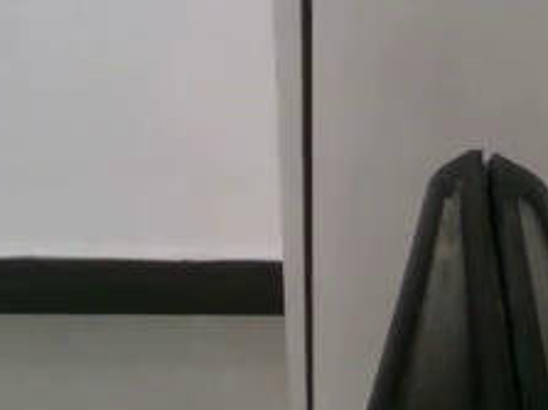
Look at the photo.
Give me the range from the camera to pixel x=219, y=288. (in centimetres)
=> 69.3 cm
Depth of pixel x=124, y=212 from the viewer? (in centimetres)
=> 65.6 cm
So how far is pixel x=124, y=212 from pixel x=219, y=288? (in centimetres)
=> 10.2 cm
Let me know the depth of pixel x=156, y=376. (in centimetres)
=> 67.3 cm
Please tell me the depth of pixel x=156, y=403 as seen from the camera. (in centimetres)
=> 65.7 cm
